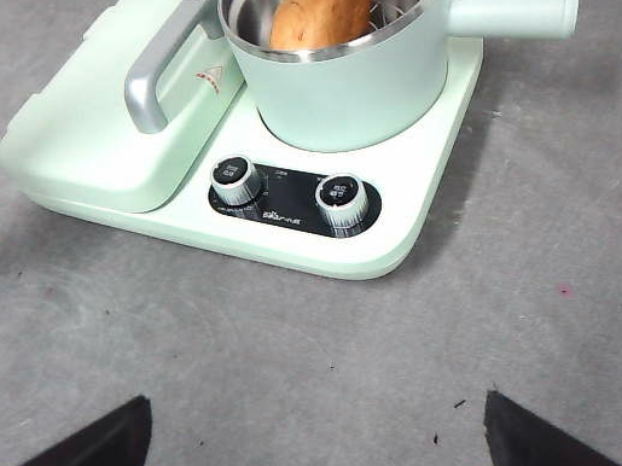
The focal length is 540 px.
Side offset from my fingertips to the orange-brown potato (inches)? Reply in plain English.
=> Close to 0.2 in left.
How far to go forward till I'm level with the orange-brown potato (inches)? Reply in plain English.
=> Around 11.5 in forward.
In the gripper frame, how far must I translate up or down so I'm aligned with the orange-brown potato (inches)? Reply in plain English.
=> It's 4.0 in up.
